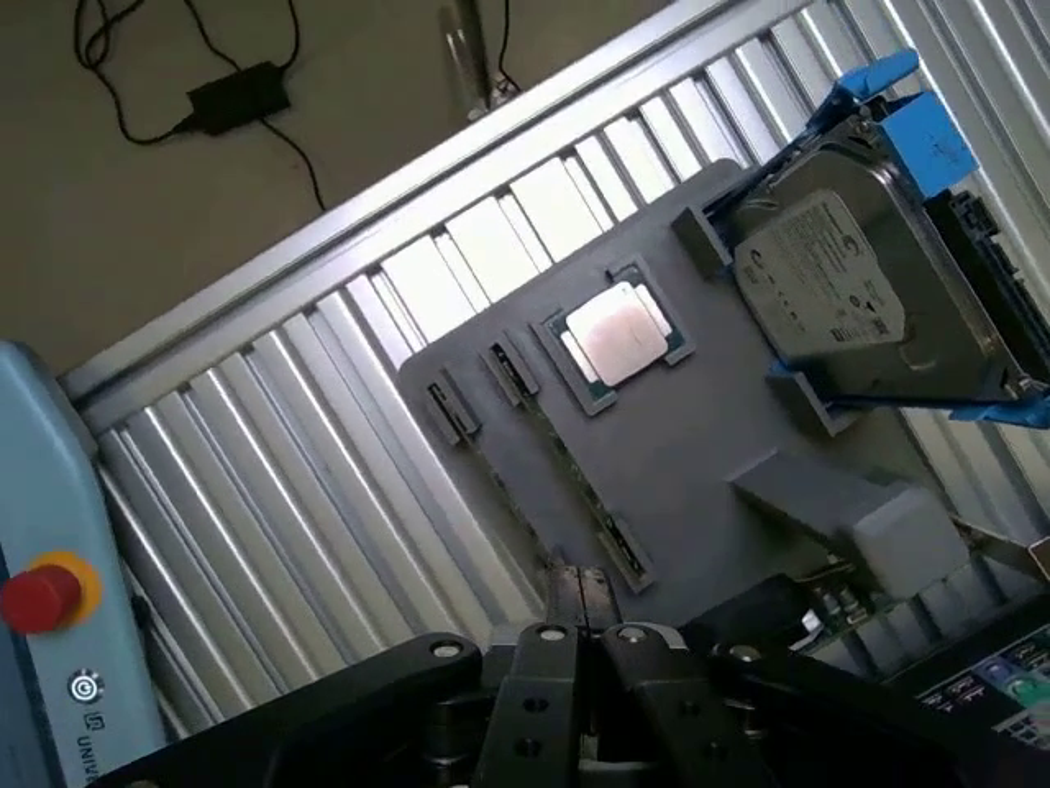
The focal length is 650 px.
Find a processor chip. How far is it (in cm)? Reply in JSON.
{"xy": [617, 332], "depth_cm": 32.0}
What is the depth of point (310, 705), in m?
0.09
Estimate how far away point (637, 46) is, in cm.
33.3
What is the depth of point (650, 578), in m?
0.32
